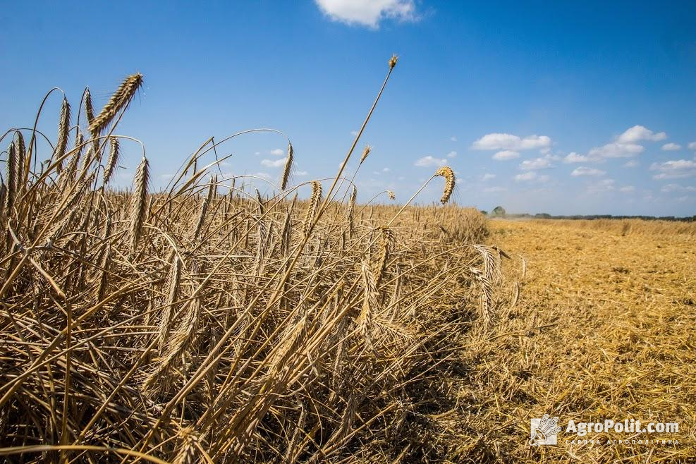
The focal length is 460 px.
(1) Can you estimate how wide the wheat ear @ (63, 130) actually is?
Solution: 0.6 inches wide.
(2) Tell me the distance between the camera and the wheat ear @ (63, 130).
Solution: Close to 25.7 inches.
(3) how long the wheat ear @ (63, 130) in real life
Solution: I make the wheat ear @ (63, 130) about 3.3 inches.
